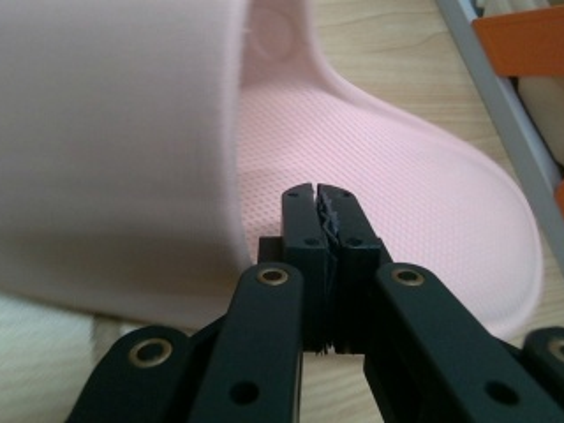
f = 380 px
(1) If you measured from the camera, would the surface at x=455, y=126 or the surface at x=71, y=200 be closer?
Solution: the surface at x=71, y=200
(2) Depth reading at the surface at x=110, y=133? I need it in centimetres. Write numbers in words.
Solution: eight centimetres
(3) depth check: the surface at x=386, y=59 beyond the surface at x=379, y=185? Reply YES or NO.
Solution: YES
